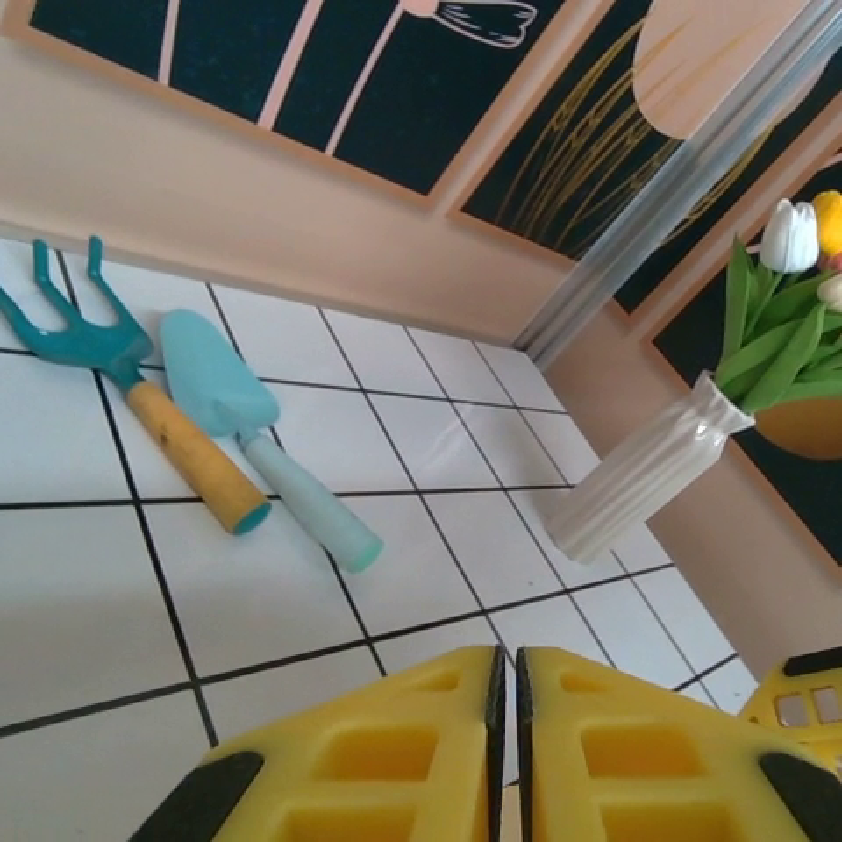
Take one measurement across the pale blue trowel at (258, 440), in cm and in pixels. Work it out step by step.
Actual size ~ 19.4 cm
Edges: (161, 322), (364, 569)
Size in the image = sqrt((364 - 161)**2 + (569 - 322)**2) = 320 px
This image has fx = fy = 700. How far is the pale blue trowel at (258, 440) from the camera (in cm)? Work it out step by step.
Distance = focal length * actual size / size in the image = 700 * 19.4 / 320 = 42.4 cm
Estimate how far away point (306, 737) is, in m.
0.07
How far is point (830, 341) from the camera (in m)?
0.46
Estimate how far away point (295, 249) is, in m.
0.58
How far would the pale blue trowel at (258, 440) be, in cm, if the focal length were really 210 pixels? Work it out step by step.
Distance = focal length * actual size / size in the image = 210 * 19.4 / 320 = 12.7 cm
